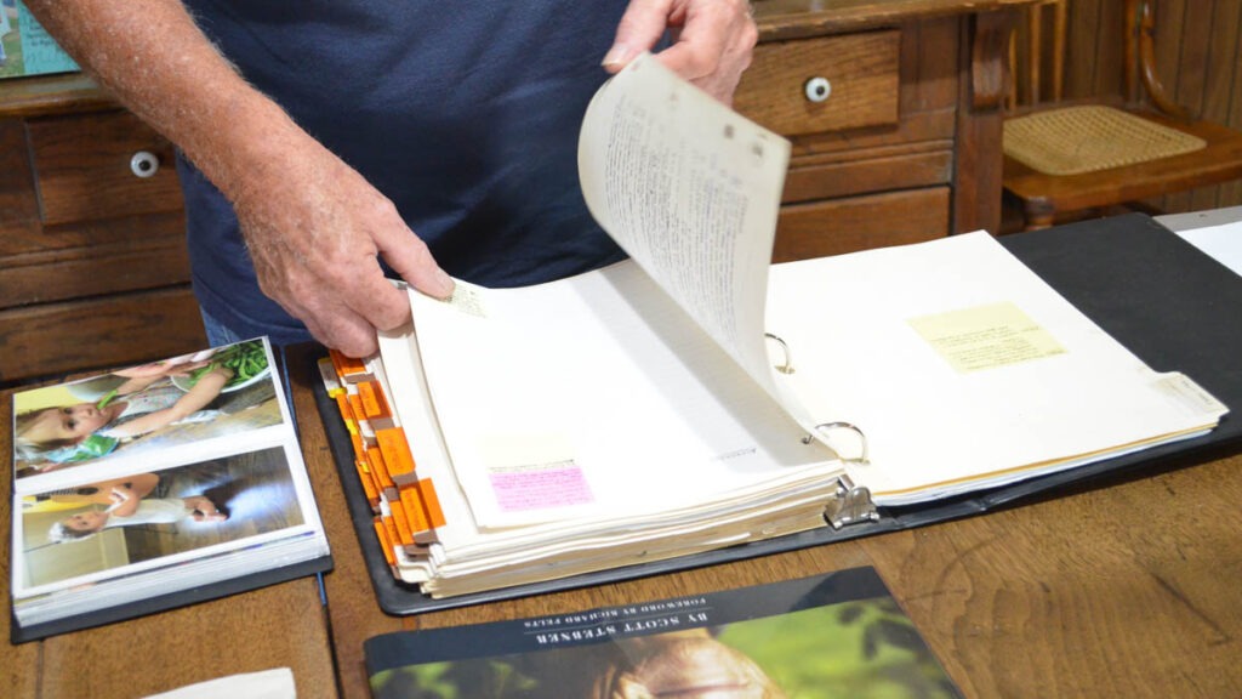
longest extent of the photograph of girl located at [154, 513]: 16.7 cm
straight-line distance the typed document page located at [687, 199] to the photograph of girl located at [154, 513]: 37.1 cm
